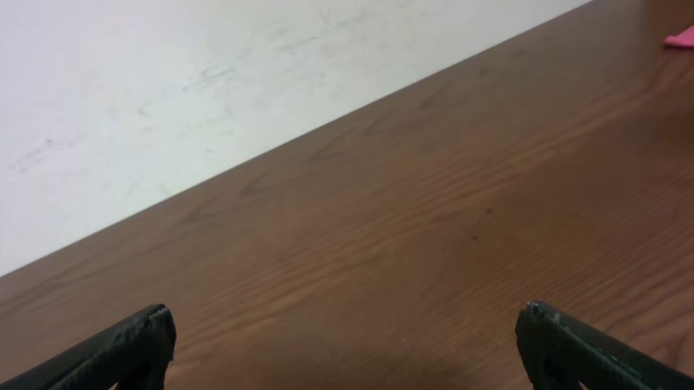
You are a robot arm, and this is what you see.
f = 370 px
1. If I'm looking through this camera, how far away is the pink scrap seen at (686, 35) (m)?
0.506 metres.
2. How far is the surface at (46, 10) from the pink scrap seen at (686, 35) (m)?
0.844 metres.
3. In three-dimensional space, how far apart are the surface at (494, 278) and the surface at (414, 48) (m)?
0.494 metres.
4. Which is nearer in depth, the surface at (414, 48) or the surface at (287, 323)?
The surface at (287, 323).
